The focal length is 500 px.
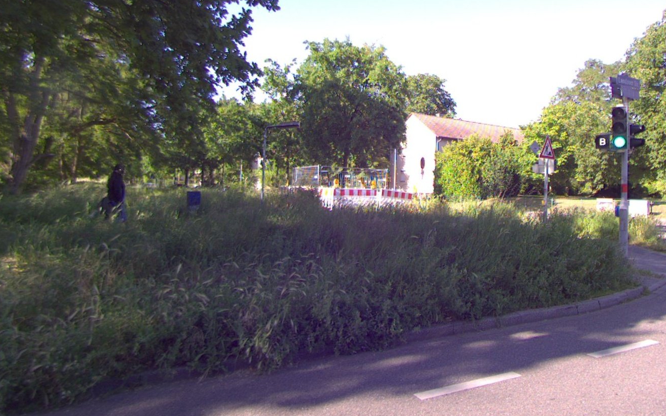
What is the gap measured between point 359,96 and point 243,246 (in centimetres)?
2426

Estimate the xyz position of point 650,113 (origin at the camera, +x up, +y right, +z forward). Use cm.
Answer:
(516, 1823, 2638)

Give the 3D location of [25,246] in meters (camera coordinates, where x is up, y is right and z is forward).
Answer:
(-0.42, -3.57, 6.37)

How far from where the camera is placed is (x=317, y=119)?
3397 cm

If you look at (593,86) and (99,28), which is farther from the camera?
(593,86)

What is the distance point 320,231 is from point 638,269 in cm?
607

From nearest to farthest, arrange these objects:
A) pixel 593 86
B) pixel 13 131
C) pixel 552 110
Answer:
pixel 13 131, pixel 552 110, pixel 593 86

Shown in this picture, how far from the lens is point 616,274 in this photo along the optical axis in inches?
289

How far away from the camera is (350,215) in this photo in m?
8.48

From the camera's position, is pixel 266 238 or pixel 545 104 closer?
pixel 266 238

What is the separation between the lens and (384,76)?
31.2 metres

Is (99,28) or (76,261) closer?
(76,261)

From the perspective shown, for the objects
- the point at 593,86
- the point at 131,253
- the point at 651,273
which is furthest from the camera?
the point at 593,86

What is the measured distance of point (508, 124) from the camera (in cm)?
6756

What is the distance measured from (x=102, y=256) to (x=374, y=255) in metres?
3.31

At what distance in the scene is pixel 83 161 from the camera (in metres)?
50.8

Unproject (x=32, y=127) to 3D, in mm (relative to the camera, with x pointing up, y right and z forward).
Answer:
(4008, -15288, 27419)

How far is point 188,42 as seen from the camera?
19.3 ft

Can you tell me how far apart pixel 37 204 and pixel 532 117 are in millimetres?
36150

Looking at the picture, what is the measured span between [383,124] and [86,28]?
81.4 feet

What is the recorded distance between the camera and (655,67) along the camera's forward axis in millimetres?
26440

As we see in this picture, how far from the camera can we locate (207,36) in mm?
5476

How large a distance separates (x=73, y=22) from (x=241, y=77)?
2101 mm
